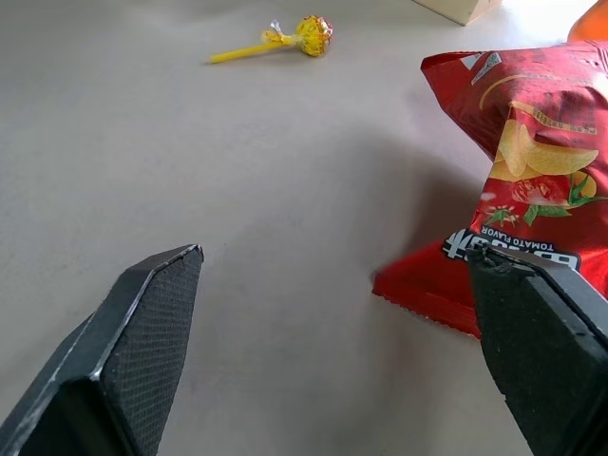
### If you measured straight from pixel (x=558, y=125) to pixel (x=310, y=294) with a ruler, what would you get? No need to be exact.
10 centimeters

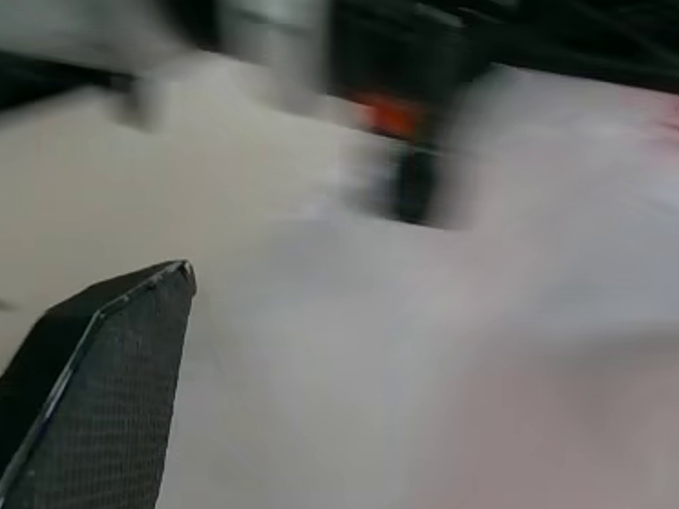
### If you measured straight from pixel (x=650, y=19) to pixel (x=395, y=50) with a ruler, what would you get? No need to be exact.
4 centimeters

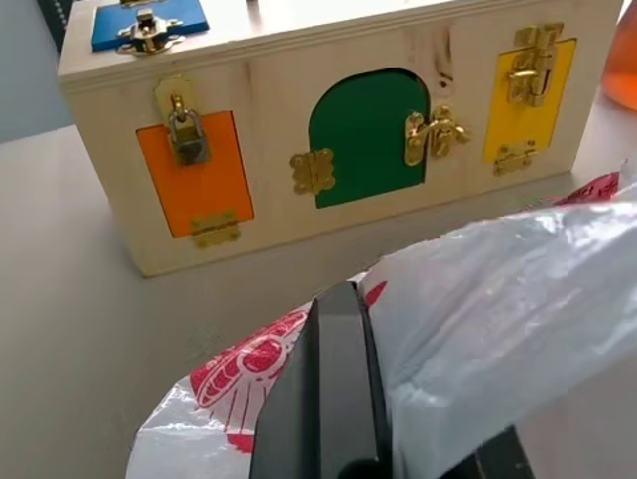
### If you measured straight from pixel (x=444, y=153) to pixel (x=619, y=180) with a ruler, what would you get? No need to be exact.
18 centimeters

